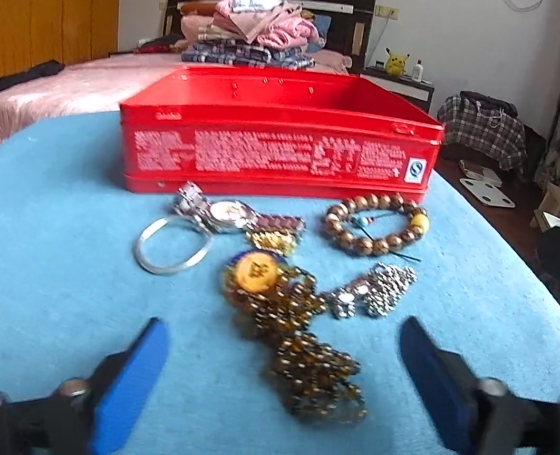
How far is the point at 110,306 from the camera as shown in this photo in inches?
5.41

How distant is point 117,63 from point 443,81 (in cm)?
214.6

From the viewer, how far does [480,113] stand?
169.5 centimetres

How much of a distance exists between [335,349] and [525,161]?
232.2 centimetres

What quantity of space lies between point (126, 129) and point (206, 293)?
5.12 inches

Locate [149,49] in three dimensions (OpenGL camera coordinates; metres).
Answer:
(-1.003, 1.376, -2.080)

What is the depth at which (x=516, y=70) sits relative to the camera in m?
1.643

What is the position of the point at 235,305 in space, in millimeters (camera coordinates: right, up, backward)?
(-21, -36, -147)

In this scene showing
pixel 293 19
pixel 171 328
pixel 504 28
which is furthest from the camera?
pixel 504 28

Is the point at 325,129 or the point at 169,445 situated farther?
the point at 325,129

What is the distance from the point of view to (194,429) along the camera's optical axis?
0.095 m

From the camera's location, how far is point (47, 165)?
0.850ft

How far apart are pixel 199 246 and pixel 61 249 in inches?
3.49

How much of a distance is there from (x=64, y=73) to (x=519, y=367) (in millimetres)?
2041

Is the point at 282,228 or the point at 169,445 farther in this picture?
the point at 282,228

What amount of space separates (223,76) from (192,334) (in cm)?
34.8

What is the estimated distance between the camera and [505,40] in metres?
1.573

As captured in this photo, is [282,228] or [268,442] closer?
[268,442]

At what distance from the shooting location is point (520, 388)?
109 millimetres

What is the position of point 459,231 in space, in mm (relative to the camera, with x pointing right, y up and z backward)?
(136, -2, -220)

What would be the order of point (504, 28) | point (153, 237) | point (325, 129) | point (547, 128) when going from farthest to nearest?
point (547, 128) > point (504, 28) > point (325, 129) > point (153, 237)

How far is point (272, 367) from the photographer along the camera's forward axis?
0.397 ft

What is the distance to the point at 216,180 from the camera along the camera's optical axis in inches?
8.75
